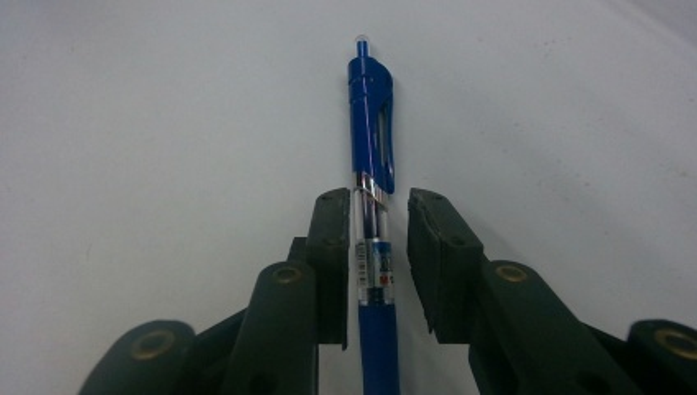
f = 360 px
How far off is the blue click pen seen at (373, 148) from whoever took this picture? ~10.5 cm
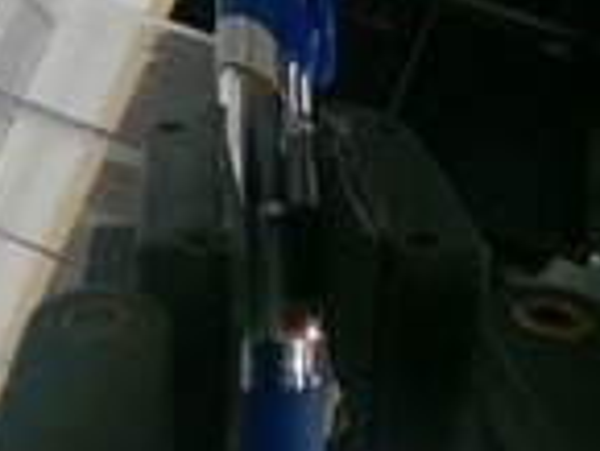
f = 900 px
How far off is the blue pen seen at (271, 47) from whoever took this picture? ~9.0 cm
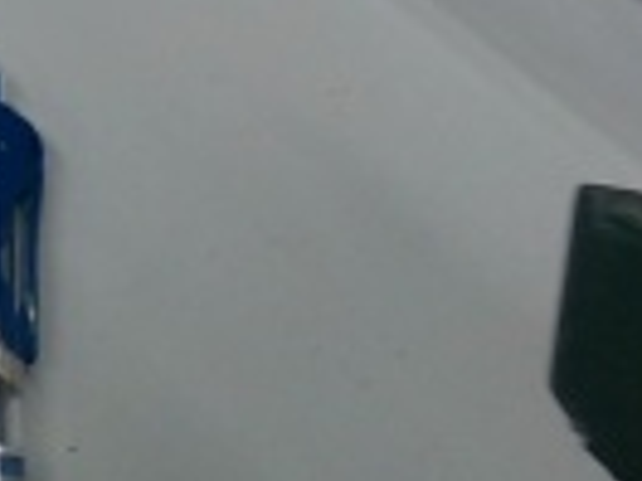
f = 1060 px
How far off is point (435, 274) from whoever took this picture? ~20.9 cm
